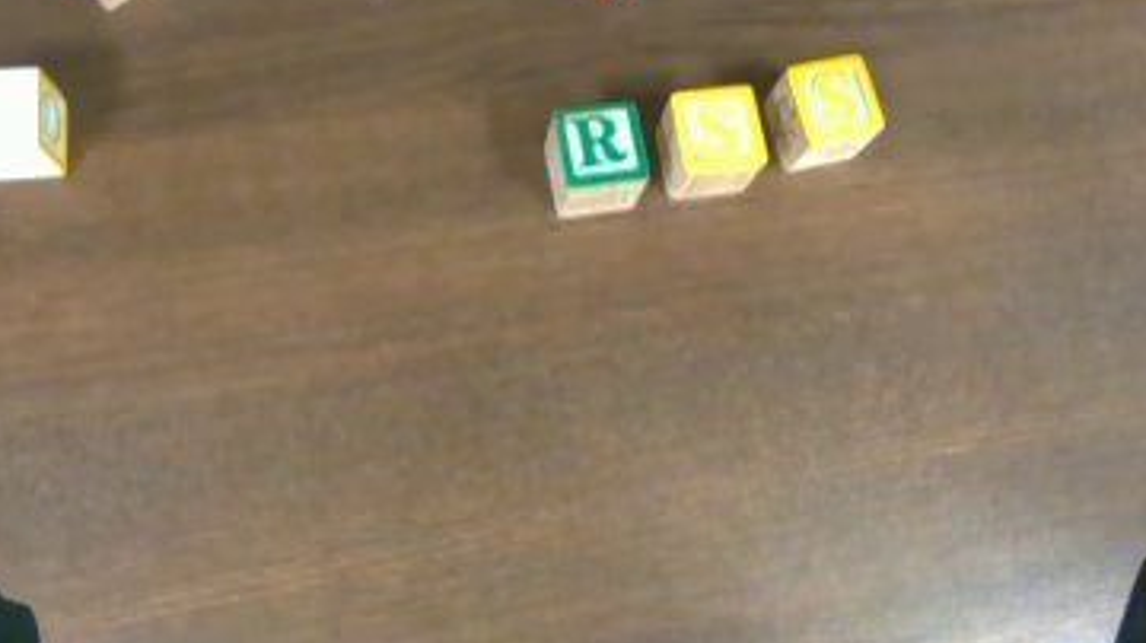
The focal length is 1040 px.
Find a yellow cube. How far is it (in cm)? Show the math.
Location: (711, 132)
Edges: (704, 91), (719, 195)
Size in the image = sqrt((719 - 704)^2 + (195 - 91)^2) = 105 px
Physical size ≈ 3.7 cm
Distance = focal length * physical size / size in the image = 1040 * 3.7 / 105 = 36.6 cm
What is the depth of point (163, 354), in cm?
35.6
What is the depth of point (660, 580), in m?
0.351
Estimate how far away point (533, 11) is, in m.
0.405
